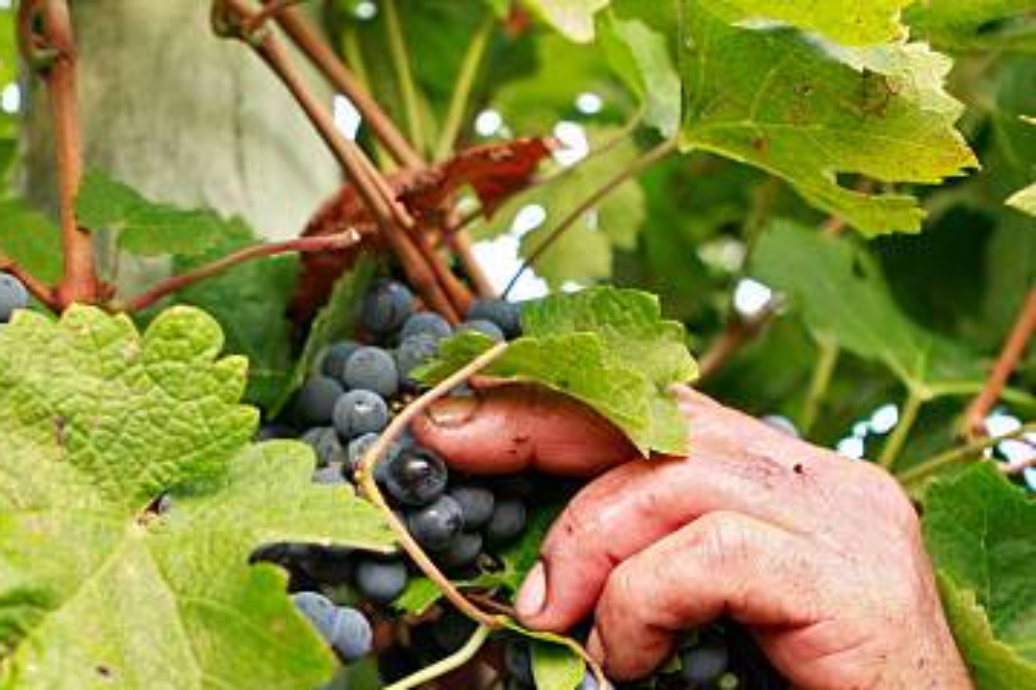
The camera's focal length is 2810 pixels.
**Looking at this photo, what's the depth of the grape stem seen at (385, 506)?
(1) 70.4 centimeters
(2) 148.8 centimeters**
1

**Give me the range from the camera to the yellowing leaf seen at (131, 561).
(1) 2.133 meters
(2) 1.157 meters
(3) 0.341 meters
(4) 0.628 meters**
4

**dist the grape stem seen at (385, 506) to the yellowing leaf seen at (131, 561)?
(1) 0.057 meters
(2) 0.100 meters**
2

